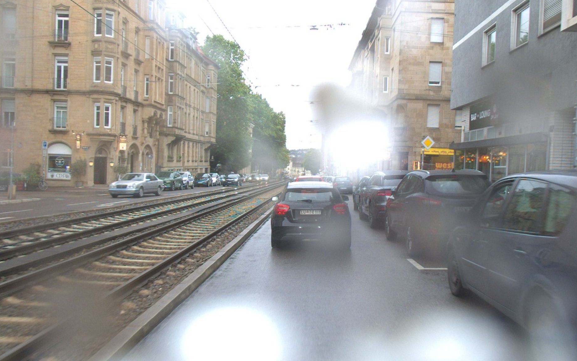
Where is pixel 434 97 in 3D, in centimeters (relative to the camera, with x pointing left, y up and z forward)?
(-1147, 620, 3908)

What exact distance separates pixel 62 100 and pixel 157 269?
121 feet

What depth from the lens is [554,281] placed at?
12.9 feet

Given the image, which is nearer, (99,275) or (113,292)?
(113,292)

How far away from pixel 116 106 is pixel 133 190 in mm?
14586

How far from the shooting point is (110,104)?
4040 cm

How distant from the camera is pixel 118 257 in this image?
9.95m

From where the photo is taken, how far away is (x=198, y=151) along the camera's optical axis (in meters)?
73.3

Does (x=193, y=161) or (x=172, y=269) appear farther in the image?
(x=193, y=161)

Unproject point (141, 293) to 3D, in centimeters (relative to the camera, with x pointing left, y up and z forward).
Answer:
(202, -147, 690)

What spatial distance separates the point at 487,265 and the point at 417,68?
35.8 meters

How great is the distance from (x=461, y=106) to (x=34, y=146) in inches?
1317

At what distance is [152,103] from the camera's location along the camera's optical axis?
48.2 metres

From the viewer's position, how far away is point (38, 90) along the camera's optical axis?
133 feet

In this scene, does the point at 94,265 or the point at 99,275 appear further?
the point at 94,265

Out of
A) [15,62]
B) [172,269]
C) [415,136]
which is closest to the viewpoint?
[172,269]

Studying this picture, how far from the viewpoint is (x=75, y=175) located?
40249 mm

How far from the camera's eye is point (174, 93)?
5655 cm

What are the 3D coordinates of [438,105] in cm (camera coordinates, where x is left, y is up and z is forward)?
(-1179, 560, 3929)

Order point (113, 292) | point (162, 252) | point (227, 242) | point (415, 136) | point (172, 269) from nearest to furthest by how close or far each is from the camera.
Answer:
point (113, 292), point (172, 269), point (162, 252), point (227, 242), point (415, 136)

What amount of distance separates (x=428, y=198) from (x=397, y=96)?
3110 centimetres

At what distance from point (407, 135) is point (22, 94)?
30851 mm

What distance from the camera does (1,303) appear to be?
20.6 feet
